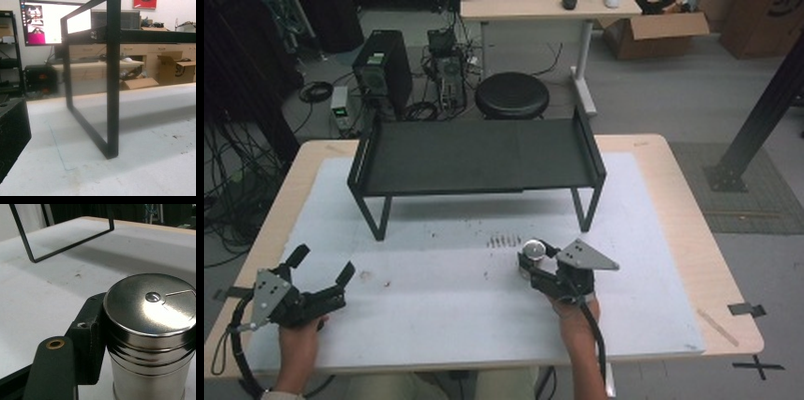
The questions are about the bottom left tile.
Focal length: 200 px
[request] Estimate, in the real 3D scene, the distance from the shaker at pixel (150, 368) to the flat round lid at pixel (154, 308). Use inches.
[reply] About 0.9 inches.
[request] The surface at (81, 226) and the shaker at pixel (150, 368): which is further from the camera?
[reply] The surface at (81, 226).
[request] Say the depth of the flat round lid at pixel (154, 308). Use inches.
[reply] About 3.1 inches.
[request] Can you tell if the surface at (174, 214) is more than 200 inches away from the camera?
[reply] No.
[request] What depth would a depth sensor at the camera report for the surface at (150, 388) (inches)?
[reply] About 3.3 inches.
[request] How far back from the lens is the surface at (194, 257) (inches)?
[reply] About 12.1 inches.
